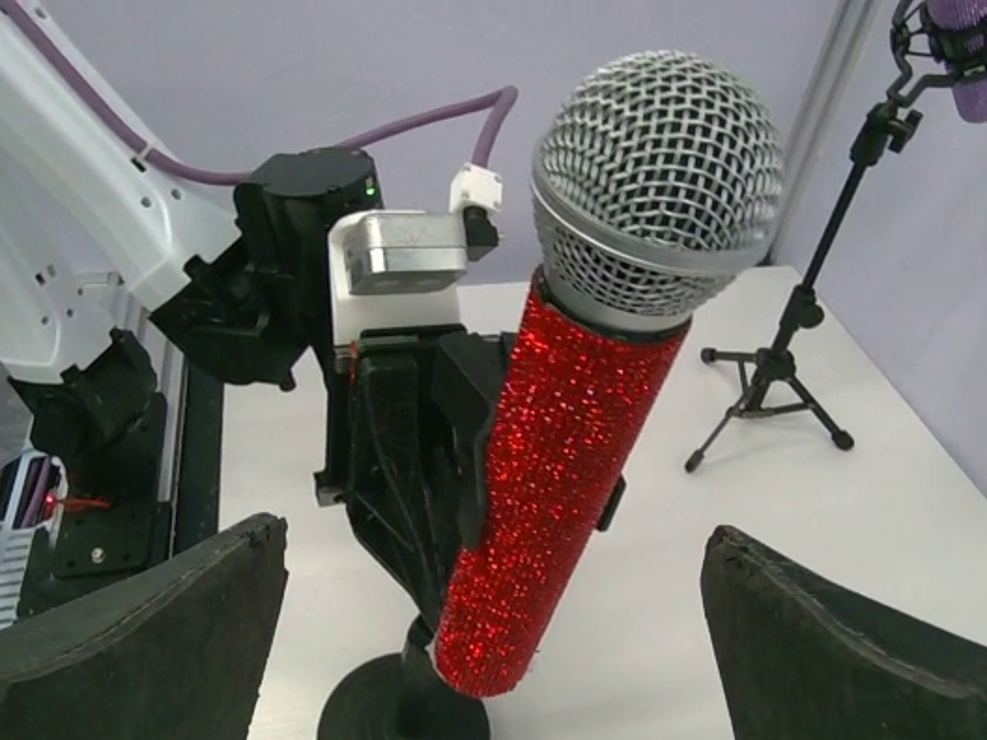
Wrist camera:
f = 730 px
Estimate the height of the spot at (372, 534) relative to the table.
Roughly 213 millimetres

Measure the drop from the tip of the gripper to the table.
Roughly 382 millimetres

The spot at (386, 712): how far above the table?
Roughly 34 millimetres

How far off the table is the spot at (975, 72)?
Roughly 343 millimetres

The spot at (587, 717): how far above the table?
Roughly 0 millimetres

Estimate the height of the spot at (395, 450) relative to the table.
Roughly 271 millimetres

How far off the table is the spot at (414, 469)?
Roughly 263 millimetres

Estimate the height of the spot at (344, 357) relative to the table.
Roughly 297 millimetres

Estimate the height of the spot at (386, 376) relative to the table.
Roughly 300 millimetres

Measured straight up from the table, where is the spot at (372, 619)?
Roughly 0 millimetres

